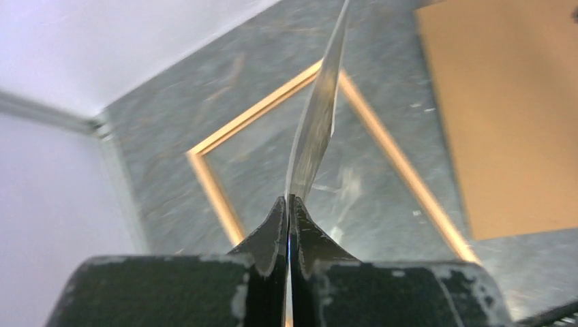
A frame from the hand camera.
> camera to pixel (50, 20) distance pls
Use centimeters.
approximately 45 cm
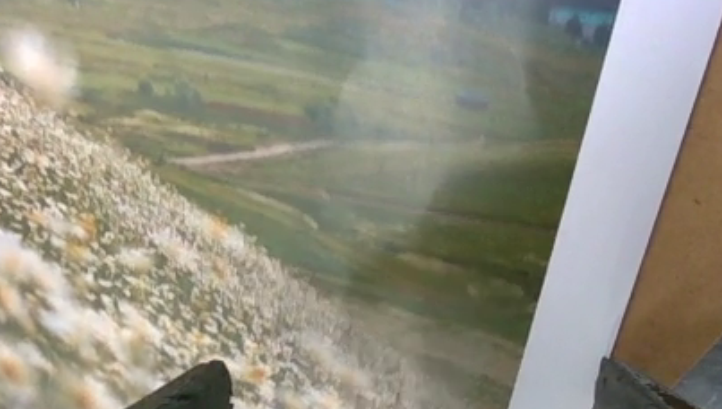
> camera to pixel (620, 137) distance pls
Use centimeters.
approximately 14 cm
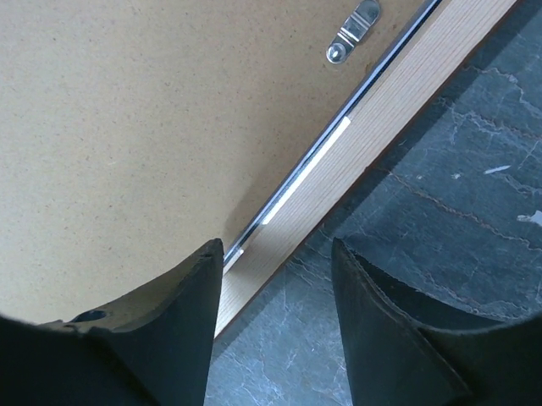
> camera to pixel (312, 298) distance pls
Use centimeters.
approximately 16 cm
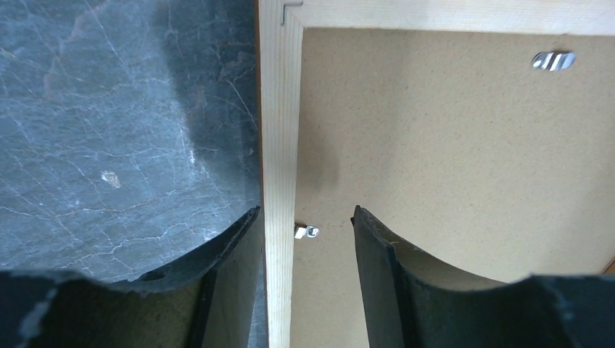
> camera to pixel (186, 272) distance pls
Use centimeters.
approximately 8 cm
